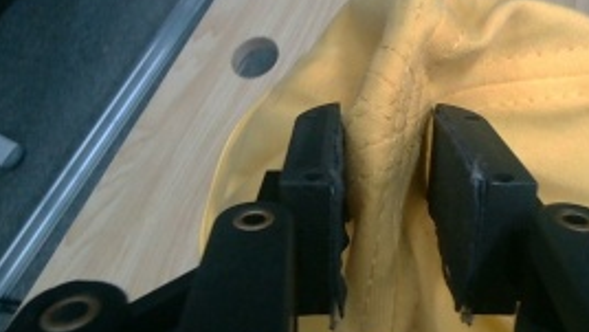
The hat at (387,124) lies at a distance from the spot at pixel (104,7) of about one hundred fifty-eight centimetres.
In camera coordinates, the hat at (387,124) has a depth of nine centimetres.
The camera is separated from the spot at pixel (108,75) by one hundred thirty-seven centimetres.
